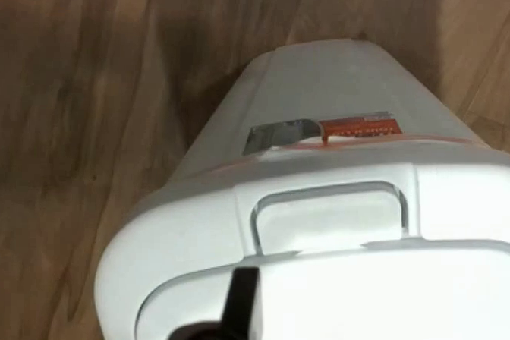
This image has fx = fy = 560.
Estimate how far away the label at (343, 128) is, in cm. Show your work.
True size ≈ 11.1 cm
Edges: (247, 139), (397, 122)
Size in pixels = √((397 - 247)² + (139 - 122)²) = 151 px
Depth = focal length · true size / size in pixels = 560 · 11.1 / 151 = 41.2 cm
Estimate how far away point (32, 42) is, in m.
0.833
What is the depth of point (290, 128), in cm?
41.5
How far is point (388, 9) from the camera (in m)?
0.813
